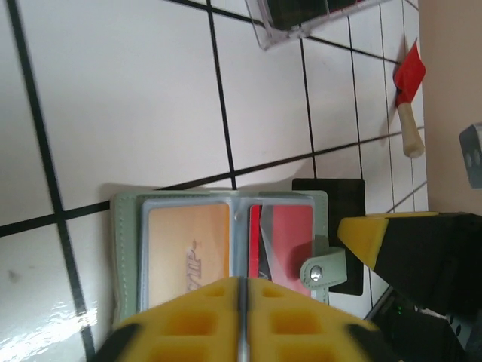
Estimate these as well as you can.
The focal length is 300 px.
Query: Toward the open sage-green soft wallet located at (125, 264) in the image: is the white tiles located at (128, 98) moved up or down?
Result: down
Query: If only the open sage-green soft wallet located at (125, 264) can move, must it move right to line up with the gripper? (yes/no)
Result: yes
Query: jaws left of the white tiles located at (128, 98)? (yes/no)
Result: no
